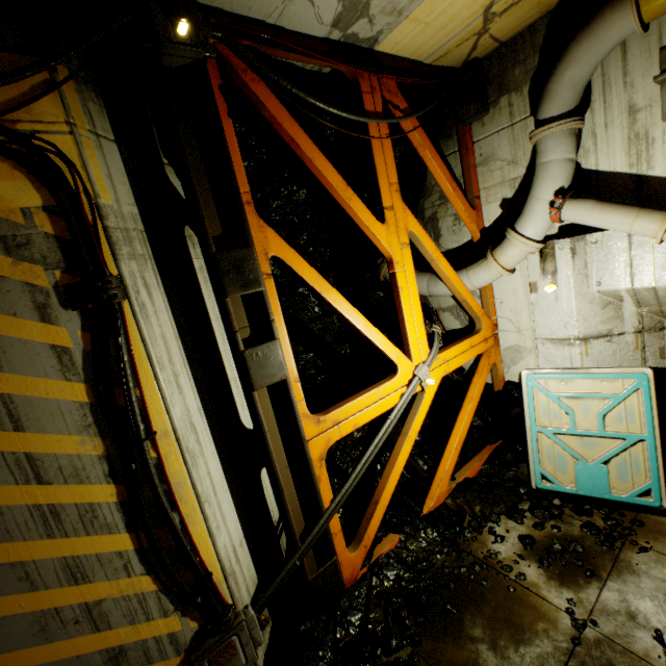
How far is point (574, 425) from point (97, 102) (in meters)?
7.14

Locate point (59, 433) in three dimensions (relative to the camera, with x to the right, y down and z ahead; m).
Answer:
(-2.21, 0.81, 2.69)

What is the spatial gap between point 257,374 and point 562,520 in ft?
16.6

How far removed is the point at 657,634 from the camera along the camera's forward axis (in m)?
3.44

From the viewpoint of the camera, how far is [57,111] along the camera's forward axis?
264cm

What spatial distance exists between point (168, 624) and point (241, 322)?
3.02 m

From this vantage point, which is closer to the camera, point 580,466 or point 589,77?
point 589,77

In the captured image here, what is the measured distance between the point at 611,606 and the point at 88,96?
24.6 feet

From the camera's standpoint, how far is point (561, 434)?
532 cm

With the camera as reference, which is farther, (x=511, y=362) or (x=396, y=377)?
(x=511, y=362)

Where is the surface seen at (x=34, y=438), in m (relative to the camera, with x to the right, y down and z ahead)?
(-2.33, 0.83, 2.60)

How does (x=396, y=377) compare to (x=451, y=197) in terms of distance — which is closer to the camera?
(x=396, y=377)

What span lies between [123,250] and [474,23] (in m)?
5.36

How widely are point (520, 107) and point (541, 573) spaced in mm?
6772

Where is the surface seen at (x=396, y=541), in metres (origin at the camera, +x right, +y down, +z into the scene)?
(0.97, 3.17, 5.07)

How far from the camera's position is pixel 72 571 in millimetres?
2758

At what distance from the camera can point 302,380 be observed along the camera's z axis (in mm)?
6133

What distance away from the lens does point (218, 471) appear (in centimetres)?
369

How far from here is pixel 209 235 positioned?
3322mm

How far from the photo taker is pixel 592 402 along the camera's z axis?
5.05 m

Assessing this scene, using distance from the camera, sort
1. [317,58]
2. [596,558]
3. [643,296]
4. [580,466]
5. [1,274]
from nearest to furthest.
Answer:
[1,274] < [317,58] < [596,558] < [643,296] < [580,466]

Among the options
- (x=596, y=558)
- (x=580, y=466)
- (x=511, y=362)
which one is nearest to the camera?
(x=596, y=558)

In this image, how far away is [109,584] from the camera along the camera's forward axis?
2912 mm
